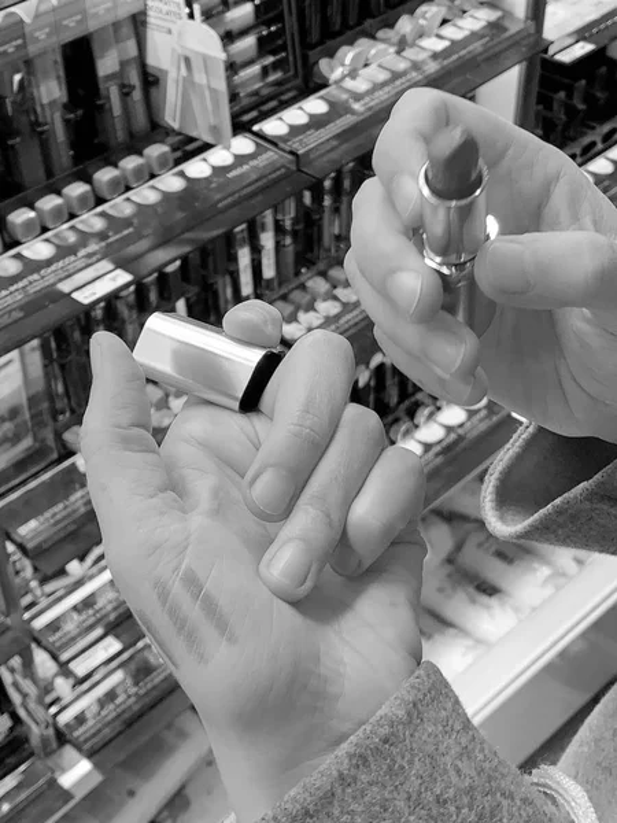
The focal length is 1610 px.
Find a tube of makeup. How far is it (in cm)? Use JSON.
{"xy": [457, 222], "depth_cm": 48.4}
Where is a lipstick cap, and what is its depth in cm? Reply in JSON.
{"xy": [204, 361], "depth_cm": 57.9}
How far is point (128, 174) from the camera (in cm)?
80.2
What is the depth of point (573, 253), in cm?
49.2
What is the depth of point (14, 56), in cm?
73.0
